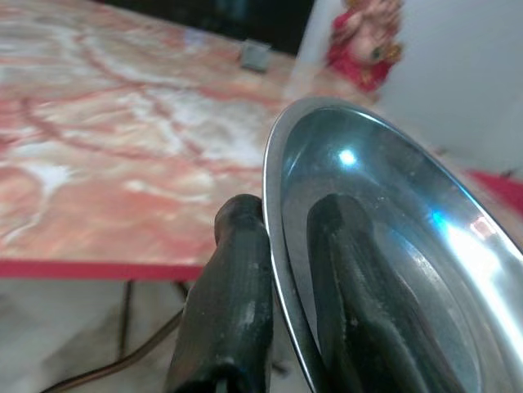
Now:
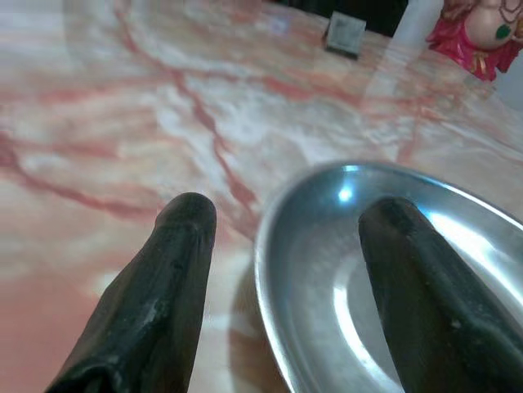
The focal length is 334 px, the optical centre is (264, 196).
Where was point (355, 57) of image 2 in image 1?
[264, 73]
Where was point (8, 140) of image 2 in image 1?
[46, 122]
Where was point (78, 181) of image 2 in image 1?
[98, 143]
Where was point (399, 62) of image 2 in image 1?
[297, 76]
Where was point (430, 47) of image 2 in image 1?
[326, 65]
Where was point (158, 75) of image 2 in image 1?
[124, 86]
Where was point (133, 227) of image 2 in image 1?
[138, 163]
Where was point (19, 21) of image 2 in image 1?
[8, 48]
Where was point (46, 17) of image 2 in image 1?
[25, 45]
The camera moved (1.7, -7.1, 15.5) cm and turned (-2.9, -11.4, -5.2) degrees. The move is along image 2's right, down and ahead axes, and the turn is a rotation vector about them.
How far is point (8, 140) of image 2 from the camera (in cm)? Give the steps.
In image 1: (46, 122)
Lens distortion: small
With the camera's turn undone = (46, 122) rotated by (2.9, 11.4, 5.2) degrees = (136, 97)
Parallax in x = 136 - 8 = 128 px
Pixels from centre = 136 - 264 = -128 px
Depth = (focal length × move right - pixels from centre × move ahead) / parallax = (334 × 1.7 - (-128) × 15.5) / 128 = (567.8 - (-1984)) / 128 = 2551.8 / 128 = 19.9 cm
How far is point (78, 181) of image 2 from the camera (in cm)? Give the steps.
In image 1: (98, 143)
Lens distortion: small
With the camera's turn undone = (98, 143) rotated by (2.9, 11.4, 5.2) degrees = (179, 119)
Parallax in x = 179 - 78 = 101 px
Pixels from centre = 179 - 264 = -85 px
Depth = (focal length × move right - pixels from centre × move ahead) / parallax = (334 × 1.7 - (-85) × 15.5) / 101 = (567.8 - (-1317.5)) / 101 = 1885.3 / 101 = 18.7 cm
